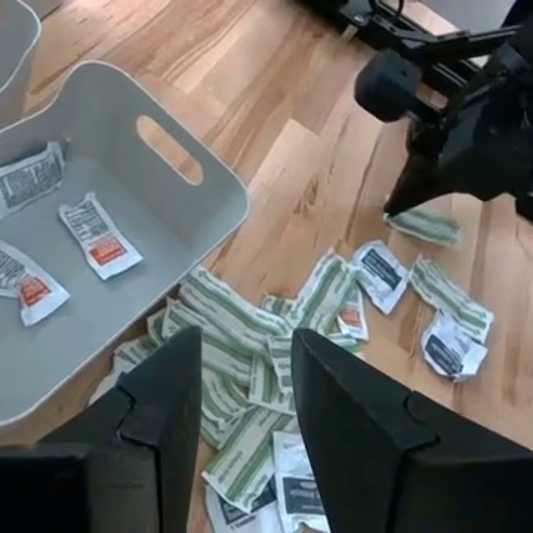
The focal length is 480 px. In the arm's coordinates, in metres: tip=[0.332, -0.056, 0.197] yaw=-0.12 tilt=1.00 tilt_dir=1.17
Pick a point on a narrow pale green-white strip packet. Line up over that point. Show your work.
Narrow pale green-white strip packet: pixel (443, 295)
Where the gripper would land: (81, 486)
Offset right in the picture ~ 0.283 m
Offset up in the picture ~ 0.167 m
Picture right, in the arm's axes = (cos(yaw), sin(yaw)) = (cos(-0.12), sin(-0.12)) = (0.993, -0.120)
Picture up, in the arm's axes = (-sin(yaw), cos(yaw)) = (0.120, 0.993)
Move = offset right * picture right + offset up * picture up = 0.283 * (0.993, -0.120) + 0.167 * (0.120, 0.993) = (0.301, 0.132) m
New position = tip + move = (0.332, -0.056) + (0.301, 0.132) = (0.633, 0.076) m
Length of the move = sqrt(0.301**2 + 0.132**2) = 0.329 m
Lined up before the move (within 0.02 m)? 0.329 >= 0.02, so no
